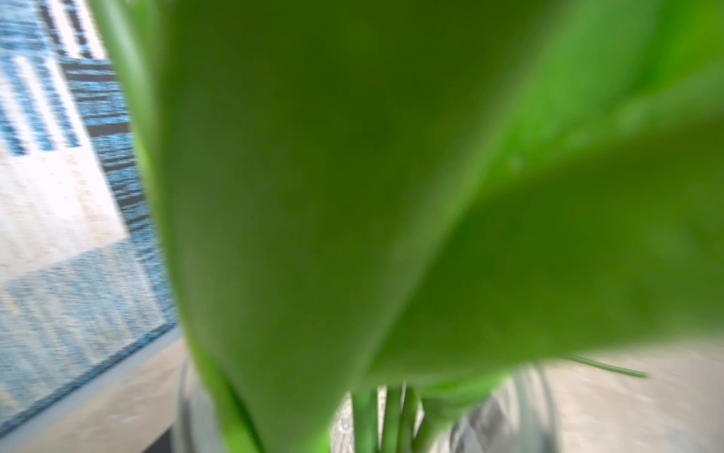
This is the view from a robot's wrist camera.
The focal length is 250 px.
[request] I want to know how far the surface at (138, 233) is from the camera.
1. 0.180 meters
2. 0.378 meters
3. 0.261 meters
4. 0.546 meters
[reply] 3. 0.261 meters
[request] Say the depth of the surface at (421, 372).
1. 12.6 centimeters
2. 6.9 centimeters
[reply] 2. 6.9 centimeters
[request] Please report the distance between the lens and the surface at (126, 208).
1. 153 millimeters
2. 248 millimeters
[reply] 2. 248 millimeters
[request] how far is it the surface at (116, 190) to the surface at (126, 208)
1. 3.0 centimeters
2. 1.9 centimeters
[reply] 2. 1.9 centimeters
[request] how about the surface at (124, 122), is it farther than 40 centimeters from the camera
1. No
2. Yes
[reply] 1. No
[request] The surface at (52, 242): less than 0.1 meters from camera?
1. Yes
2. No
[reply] 2. No
